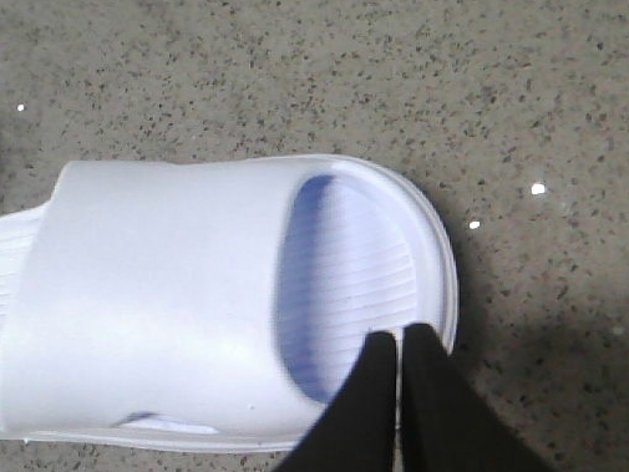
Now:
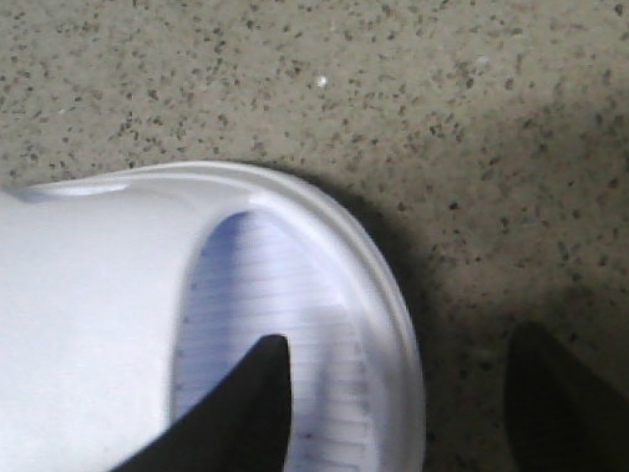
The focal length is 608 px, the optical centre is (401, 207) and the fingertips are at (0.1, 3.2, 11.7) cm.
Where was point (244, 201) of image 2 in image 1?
[329, 165]
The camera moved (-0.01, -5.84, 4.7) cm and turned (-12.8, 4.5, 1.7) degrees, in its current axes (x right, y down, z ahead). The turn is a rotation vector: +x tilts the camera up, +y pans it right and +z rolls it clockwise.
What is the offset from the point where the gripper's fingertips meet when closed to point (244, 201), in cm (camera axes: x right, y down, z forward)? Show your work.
In image 1: (329, 165)
Lens distortion: small
Corrected for the turn = (329, 165) rotated by (12.8, -4.5, -1.7) degrees = (272, 26)
Parallax in y = 26 - 201 = -175 px
Pixels from centre = 26 - 207 = -181 px
Depth = (focal length * move down - pixels from centre * move ahead) / parallax = (608 * (-5.84) - (-181) * 4.7) / (-175) = (-3550.72 - (-850.7)) / (-175) = -2700.02 / (-175) = 15.4 cm
Right of the camera = (x - centre x) * depth / focal length = (244 - 401) * 15.4 / 608 = -4.0 cm
Down from the camera = (y - centre y) * depth / focal length = (201 - 207) * 15.4 / 608 = -0.2 cm
From the fingertips = (right, down, depth) - fingertips = (-4.0, -0.2, 15.4) - (0.1, 3.2, 11.7) = (-4.1, -3.4, 3.7) cm
Is that point where the fingertips would close? no
